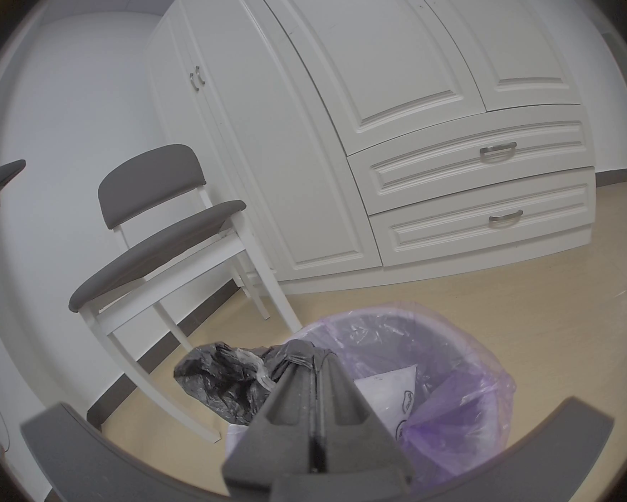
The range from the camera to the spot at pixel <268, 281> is 37.1 centimetres.
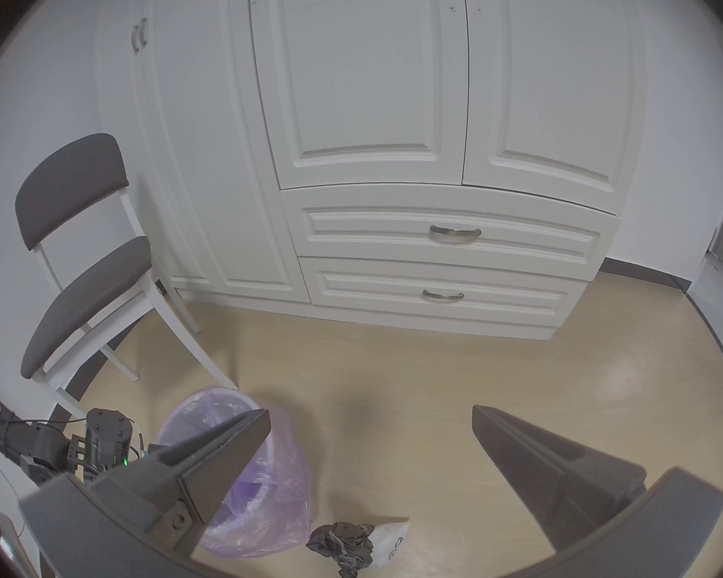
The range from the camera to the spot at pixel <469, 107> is 30.0 centimetres.
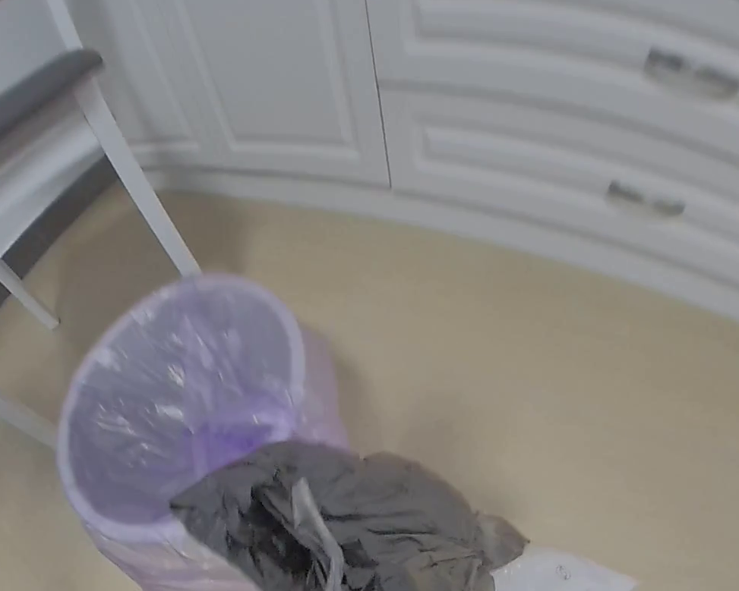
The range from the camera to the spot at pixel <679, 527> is 32.1 centimetres.
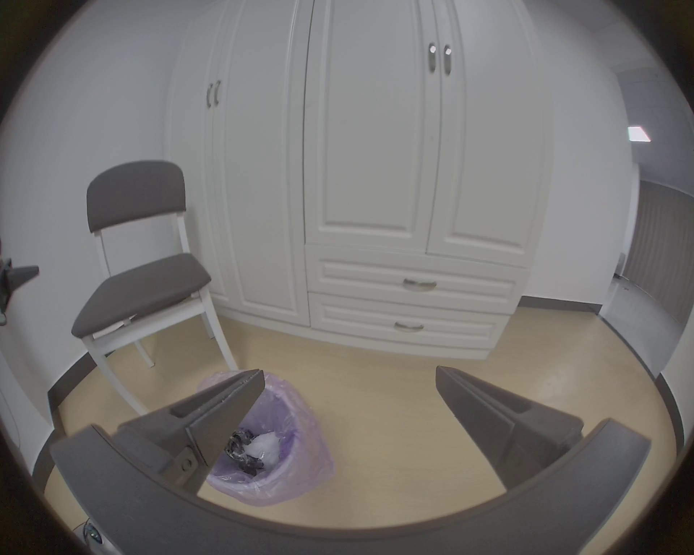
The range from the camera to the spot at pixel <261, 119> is 47.3 centimetres.
